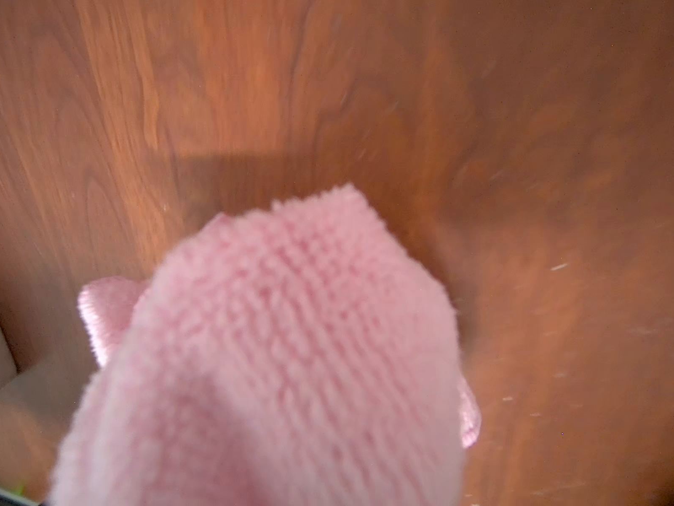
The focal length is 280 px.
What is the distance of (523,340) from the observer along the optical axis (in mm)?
126

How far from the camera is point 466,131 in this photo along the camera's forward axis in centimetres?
10.3

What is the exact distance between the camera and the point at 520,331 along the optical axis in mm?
125

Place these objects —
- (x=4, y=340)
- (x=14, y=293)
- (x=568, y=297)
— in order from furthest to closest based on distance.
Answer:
(x=4, y=340)
(x=14, y=293)
(x=568, y=297)

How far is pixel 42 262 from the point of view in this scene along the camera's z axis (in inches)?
6.69

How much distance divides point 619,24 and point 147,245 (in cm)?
20.4

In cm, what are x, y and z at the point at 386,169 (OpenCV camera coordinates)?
(1.9, -3.0, 11.3)

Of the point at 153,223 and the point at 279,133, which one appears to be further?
the point at 153,223

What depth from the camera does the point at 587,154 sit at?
3.92 inches

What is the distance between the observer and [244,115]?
116 millimetres

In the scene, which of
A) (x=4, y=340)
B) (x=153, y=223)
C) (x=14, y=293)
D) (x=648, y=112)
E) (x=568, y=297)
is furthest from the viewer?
(x=4, y=340)

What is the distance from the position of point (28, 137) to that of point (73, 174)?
0.030 metres

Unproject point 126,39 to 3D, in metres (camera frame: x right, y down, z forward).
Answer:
(-0.090, -0.085, 0.115)

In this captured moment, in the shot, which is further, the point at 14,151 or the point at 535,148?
the point at 14,151

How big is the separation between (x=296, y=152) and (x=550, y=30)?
0.089 meters

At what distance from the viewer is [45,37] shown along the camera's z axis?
4.76 inches

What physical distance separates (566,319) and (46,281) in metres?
0.289

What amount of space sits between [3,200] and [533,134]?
276 mm

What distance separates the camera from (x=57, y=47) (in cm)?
12.1

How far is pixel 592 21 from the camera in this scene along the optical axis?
0.088m

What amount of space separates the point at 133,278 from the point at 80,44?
109 mm

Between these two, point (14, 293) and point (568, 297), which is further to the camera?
point (14, 293)

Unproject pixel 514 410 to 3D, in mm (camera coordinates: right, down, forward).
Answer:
(82, 68, 138)
